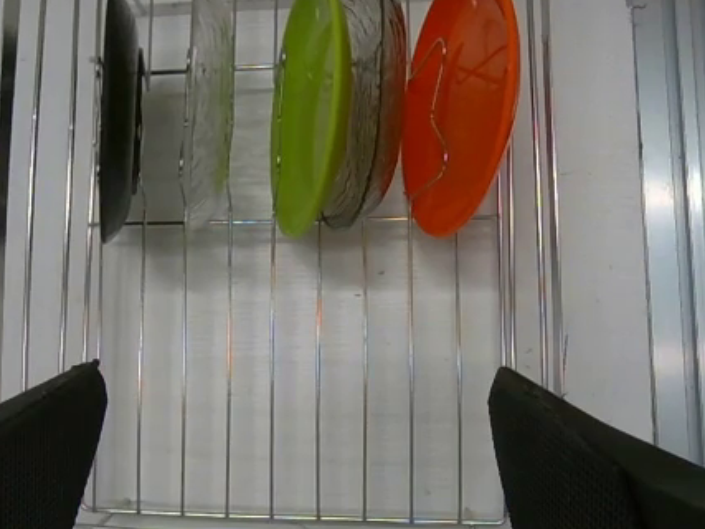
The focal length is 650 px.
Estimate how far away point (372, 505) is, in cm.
43.4
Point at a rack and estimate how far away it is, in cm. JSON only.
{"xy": [294, 448], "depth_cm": 44.3}
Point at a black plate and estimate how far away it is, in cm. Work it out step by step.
Location: (121, 66)
Edge pixels: (116, 234), (124, 1)
Span in the image = sqrt((124 - 116)**2 + (234 - 1)**2) = 233 px
True span ~ 12.9 cm
Depth = focal length * true span / span in the image = 650 * 12.9 / 233 = 36.0 cm
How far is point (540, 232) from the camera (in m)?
0.431
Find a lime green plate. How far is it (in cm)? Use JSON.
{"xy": [312, 80], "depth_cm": 34.6}
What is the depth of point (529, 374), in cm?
42.9
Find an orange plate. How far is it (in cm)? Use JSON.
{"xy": [466, 55], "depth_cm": 34.4}
